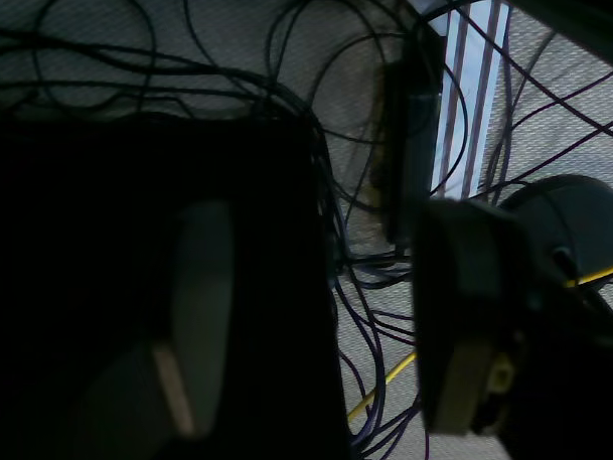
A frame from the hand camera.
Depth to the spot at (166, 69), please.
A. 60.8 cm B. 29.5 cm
A. 60.8 cm
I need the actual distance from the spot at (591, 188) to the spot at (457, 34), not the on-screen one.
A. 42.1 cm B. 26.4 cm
B. 26.4 cm
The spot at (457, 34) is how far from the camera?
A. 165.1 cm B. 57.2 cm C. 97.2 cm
B. 57.2 cm
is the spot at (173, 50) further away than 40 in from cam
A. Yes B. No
B. No
